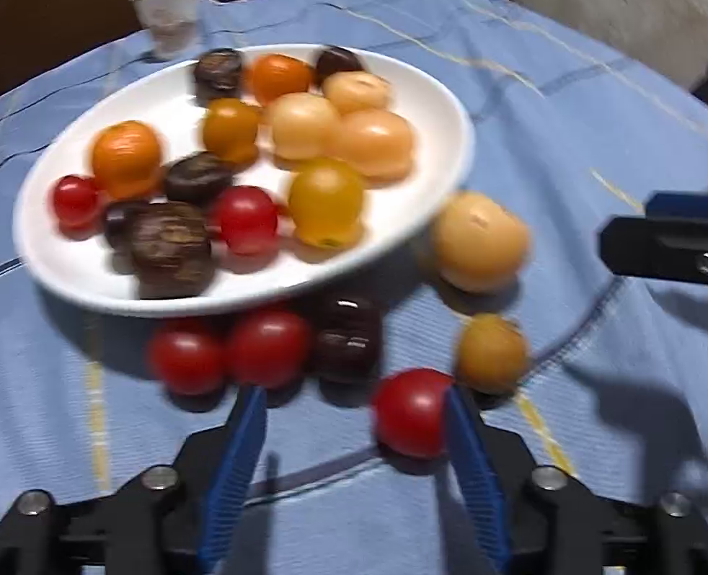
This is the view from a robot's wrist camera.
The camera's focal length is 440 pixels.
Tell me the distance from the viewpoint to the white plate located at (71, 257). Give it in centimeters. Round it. Depth: 19 centimeters.
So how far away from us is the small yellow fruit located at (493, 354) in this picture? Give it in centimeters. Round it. 14 centimeters, roughly.
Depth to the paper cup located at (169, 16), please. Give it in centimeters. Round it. Close to 38 centimeters.
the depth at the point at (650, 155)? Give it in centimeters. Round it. Approximately 26 centimeters.
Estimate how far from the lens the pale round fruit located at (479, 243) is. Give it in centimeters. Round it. The depth is 16 centimeters.
